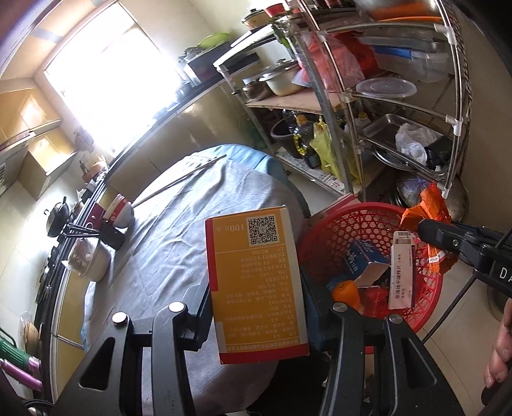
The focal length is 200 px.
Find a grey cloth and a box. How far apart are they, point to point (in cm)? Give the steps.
Grey cloth: pixel (160, 259), depth ≈ 41.0 cm
Box: pixel (253, 266), depth ≈ 9.5 cm
Offset across the image ≈ 22.7 cm
Depth offset = 41.0 − 9.5 = 31.5 cm
Straight-line distance = √(offset across the image² + depth offset²) = √(22.7² + 31.5²) = 38.8 cm
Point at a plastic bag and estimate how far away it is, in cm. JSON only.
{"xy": [411, 139], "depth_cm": 37.9}
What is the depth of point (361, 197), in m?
0.72
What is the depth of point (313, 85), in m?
0.43
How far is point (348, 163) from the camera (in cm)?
63.3
